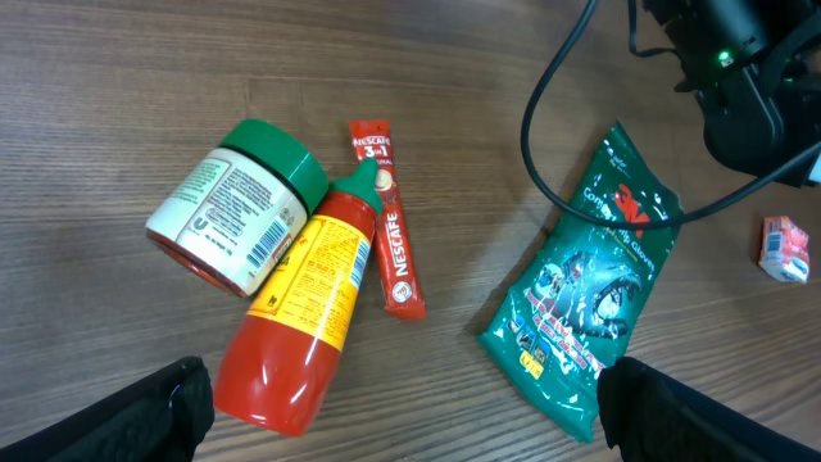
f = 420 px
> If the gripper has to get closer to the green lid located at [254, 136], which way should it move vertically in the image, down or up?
up
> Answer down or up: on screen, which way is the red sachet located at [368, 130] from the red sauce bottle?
up
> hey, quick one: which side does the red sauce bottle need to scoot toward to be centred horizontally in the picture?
right
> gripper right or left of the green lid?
right
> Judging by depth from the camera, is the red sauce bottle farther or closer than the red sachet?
closer
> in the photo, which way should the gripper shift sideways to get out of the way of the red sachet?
right
